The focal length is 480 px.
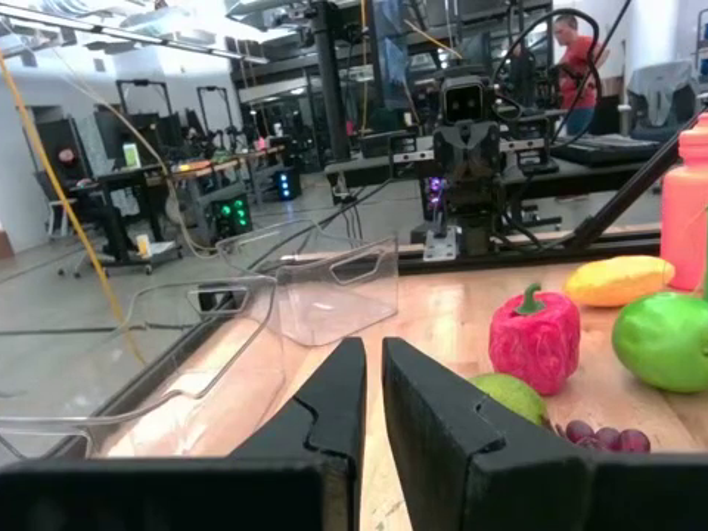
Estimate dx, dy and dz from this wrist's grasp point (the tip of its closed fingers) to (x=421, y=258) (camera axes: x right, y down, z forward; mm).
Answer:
(105, -31, 686)

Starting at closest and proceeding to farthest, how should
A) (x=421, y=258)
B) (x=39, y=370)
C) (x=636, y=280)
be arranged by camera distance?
(x=636, y=280)
(x=421, y=258)
(x=39, y=370)

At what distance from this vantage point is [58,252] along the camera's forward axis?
5178 millimetres

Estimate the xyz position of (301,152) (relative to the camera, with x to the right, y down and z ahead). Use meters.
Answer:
(-0.595, -1.263, 5.340)

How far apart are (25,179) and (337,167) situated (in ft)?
19.138

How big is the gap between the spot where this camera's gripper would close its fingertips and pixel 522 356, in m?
0.322

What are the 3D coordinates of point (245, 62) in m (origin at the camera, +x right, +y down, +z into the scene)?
(-1.229, -2.288, 5.328)

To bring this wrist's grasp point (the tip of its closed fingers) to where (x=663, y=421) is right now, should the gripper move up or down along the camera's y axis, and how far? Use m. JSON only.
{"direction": "down", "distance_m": 0.095}

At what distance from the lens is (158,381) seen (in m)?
0.531

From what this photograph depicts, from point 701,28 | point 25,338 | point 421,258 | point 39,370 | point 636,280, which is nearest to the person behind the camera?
point 636,280

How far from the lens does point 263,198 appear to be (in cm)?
530.3

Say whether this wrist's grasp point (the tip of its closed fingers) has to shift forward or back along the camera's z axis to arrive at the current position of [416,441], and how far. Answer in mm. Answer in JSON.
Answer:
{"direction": "back", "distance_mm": 29}

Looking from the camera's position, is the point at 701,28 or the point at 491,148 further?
the point at 701,28

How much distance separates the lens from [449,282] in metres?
0.703

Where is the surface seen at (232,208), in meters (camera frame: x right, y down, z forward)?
(-1.191, -0.553, 4.601)

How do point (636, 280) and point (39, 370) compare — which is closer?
point (636, 280)

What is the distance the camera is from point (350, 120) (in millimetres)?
1278

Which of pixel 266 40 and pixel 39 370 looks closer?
pixel 39 370

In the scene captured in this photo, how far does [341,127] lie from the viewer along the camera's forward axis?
4.025ft

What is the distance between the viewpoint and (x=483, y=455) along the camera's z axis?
5.9cm

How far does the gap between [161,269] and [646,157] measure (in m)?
3.811

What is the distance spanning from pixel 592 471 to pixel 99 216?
4.543 m

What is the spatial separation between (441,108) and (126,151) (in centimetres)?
391.4

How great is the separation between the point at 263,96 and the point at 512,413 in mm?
5622

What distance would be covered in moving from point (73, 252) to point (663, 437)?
5792 mm

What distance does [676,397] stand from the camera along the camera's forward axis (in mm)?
387

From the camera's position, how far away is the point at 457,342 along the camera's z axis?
20.77 inches
